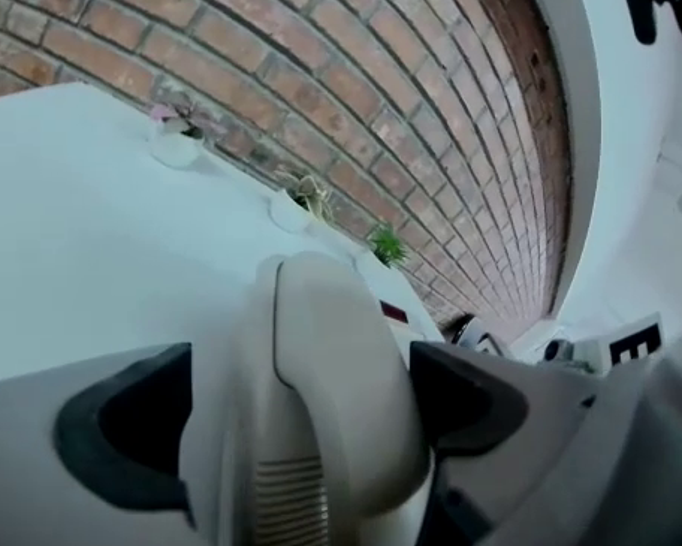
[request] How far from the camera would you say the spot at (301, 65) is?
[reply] 23.2 cm
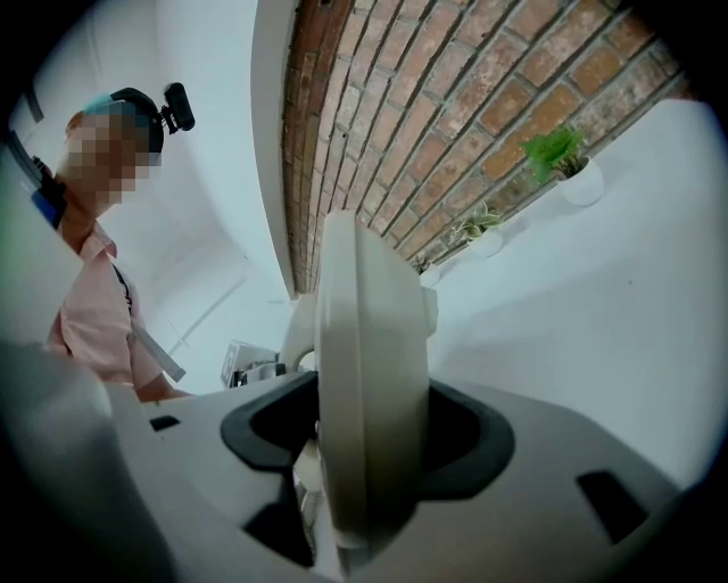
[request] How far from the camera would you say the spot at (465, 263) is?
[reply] 32.3 cm
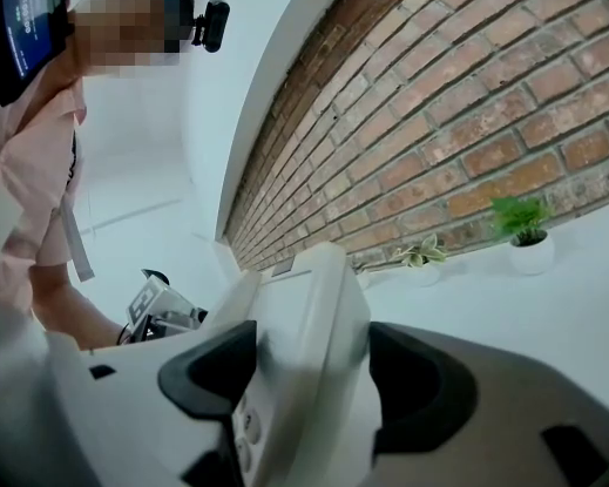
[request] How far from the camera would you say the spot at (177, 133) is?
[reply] 198.8 cm
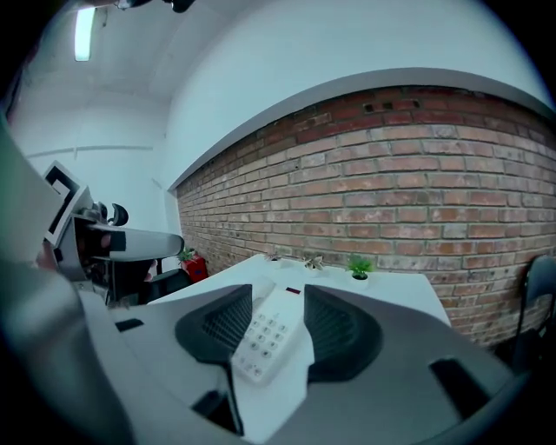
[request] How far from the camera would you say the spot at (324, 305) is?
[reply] 8.2 cm
